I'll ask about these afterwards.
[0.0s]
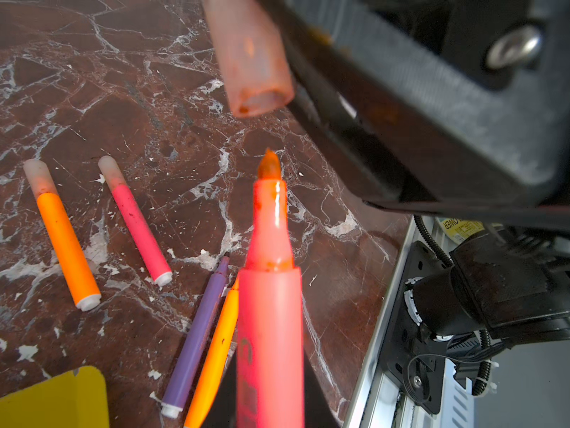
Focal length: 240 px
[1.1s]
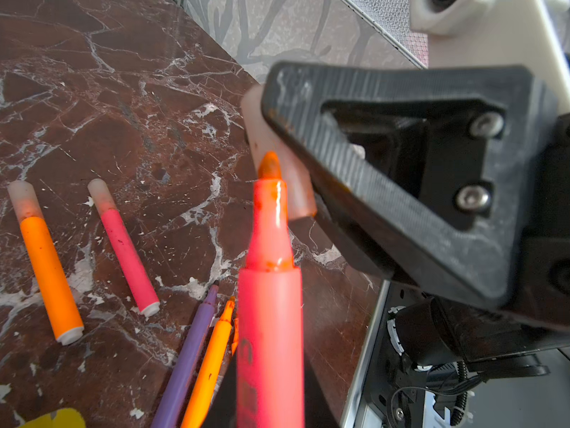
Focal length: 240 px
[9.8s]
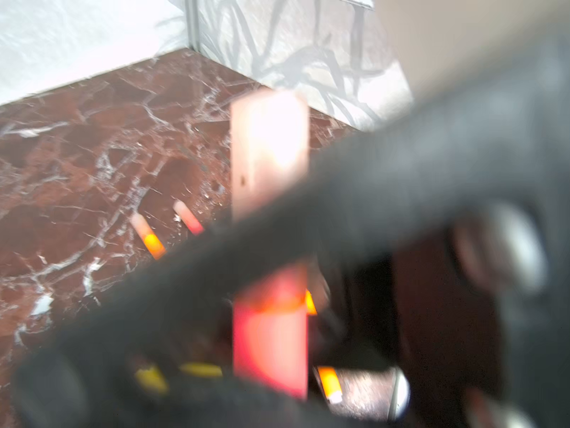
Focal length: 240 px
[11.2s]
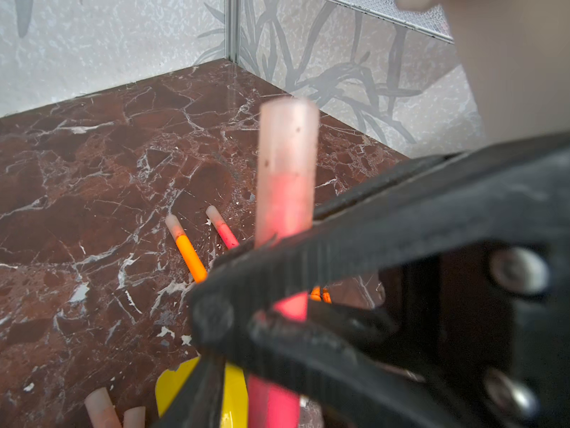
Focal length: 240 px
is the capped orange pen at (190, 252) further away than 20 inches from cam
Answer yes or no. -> no
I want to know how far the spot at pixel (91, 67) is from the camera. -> The depth is 18.8 inches.
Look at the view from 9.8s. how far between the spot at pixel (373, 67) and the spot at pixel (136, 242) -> Somewhere around 22.1 inches.
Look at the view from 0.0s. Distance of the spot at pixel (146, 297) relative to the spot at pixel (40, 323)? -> Estimated: 2.6 inches.
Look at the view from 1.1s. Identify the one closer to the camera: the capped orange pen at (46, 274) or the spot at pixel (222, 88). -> Looks like the capped orange pen at (46, 274).
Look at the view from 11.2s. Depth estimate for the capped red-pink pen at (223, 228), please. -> Close to 12.3 inches.
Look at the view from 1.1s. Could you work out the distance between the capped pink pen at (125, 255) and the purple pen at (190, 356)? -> My estimate is 3.8 inches.
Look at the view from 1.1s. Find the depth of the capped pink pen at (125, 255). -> About 7.9 inches.
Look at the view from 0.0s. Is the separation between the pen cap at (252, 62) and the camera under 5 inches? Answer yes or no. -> yes
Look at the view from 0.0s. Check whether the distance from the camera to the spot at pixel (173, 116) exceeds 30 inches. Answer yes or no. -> no
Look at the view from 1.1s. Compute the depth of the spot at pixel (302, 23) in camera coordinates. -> The spot at pixel (302, 23) sits about 19.8 inches away.
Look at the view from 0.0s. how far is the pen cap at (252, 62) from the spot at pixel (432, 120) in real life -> approx 1.5 inches
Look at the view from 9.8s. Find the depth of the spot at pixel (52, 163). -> About 13.2 inches from the camera.
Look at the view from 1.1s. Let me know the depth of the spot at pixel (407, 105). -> Depth: 2.8 inches.
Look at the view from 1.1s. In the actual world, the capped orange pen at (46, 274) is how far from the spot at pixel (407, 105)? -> About 9.7 inches apart.
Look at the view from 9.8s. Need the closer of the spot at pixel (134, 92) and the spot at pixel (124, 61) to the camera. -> The spot at pixel (134, 92) is in front.
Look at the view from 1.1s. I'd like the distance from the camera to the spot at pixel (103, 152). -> Its depth is about 10.0 inches.
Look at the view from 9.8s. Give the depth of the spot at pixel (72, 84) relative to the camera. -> Roughly 18.0 inches from the viewpoint.
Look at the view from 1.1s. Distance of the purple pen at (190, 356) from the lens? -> 7.5 inches.
